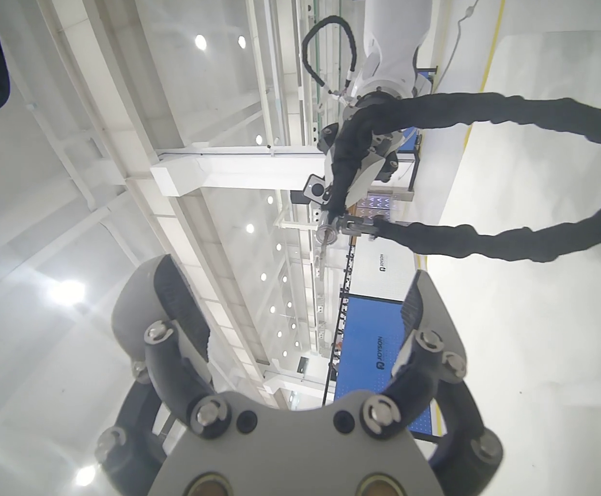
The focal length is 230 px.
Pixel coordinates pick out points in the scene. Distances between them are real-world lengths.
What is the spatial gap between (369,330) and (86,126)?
17.553ft

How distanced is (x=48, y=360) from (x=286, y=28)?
6754 mm

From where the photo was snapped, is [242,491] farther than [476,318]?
No

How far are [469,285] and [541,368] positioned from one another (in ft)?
0.792

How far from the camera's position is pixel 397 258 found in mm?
3291

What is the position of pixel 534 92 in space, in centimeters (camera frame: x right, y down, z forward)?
(33.9, -22.6, 31.1)

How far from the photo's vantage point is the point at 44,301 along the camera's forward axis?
2.766 m

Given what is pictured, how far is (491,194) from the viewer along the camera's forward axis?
0.419 metres

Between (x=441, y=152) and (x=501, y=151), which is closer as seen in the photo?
(x=501, y=151)

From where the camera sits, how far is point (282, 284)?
288.84 inches

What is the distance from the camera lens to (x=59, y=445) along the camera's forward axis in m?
2.698

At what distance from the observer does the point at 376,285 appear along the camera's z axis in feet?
9.982

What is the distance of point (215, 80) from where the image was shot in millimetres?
4194

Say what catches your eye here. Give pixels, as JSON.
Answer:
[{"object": "small ring", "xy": [326, 233]}]

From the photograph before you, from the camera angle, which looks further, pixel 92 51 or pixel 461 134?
pixel 92 51

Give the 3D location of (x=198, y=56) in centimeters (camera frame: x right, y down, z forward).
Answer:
(-173.7, -326.4, 384.4)

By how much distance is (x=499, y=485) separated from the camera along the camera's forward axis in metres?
0.243

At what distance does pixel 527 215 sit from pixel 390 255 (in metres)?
3.159
